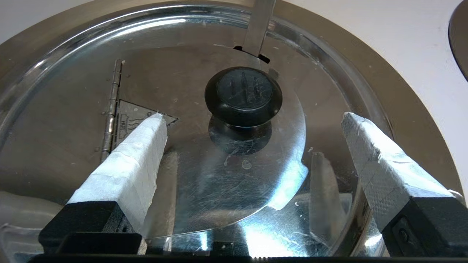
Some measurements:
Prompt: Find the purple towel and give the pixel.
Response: No purple towel in this image.

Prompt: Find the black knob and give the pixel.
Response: (242, 95)

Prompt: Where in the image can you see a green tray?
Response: Can't see any green tray.

